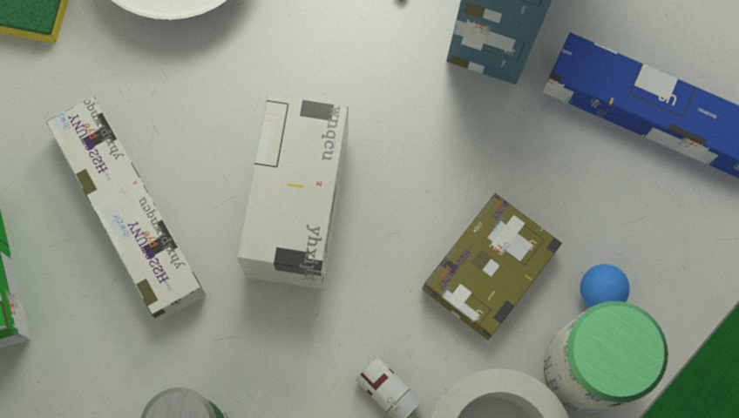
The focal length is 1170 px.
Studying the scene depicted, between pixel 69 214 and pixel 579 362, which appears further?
pixel 69 214

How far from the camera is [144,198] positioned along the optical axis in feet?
3.080

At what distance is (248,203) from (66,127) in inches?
6.93

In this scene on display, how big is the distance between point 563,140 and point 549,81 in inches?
2.13

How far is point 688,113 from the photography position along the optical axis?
38.07 inches

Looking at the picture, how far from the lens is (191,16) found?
97.0 centimetres

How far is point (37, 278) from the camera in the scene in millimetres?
958

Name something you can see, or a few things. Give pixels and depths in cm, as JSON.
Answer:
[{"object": "battery", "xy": [388, 390], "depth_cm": 91.6}, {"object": "can", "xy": [606, 358], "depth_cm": 84.2}, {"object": "box", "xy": [125, 209], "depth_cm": 93.6}, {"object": "ball", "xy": [604, 285], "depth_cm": 92.7}]

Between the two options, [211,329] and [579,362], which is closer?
[579,362]

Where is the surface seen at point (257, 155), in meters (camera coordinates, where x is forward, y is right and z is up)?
(0.904, -0.087, 0.042)

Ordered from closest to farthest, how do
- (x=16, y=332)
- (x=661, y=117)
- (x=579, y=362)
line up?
(x=579, y=362)
(x=16, y=332)
(x=661, y=117)

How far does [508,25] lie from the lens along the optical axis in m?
0.901

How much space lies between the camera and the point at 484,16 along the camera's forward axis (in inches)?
35.42

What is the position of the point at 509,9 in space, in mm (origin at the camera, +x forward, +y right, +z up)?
(874, 105, 150)

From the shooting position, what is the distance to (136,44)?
100.9 cm

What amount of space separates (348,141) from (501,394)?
0.817 feet

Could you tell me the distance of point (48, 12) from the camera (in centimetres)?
98.8

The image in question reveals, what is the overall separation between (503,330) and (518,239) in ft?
0.251
